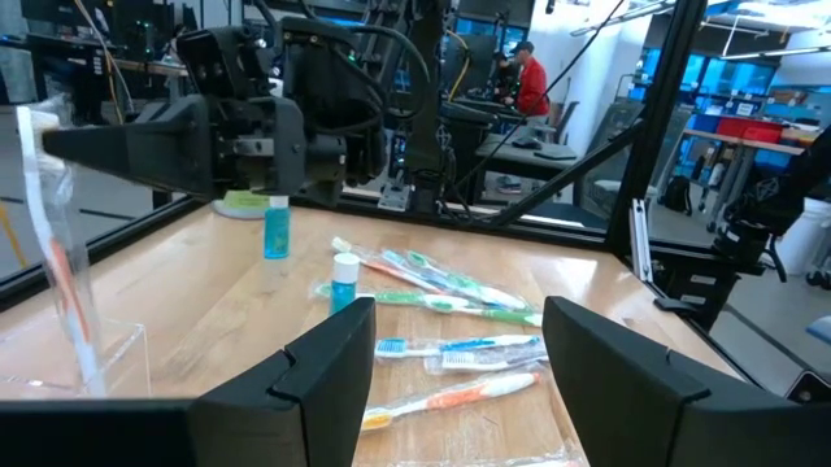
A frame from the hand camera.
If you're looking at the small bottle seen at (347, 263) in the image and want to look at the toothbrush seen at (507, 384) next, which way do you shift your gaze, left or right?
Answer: right
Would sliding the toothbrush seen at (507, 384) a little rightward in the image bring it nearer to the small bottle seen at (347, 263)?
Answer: no
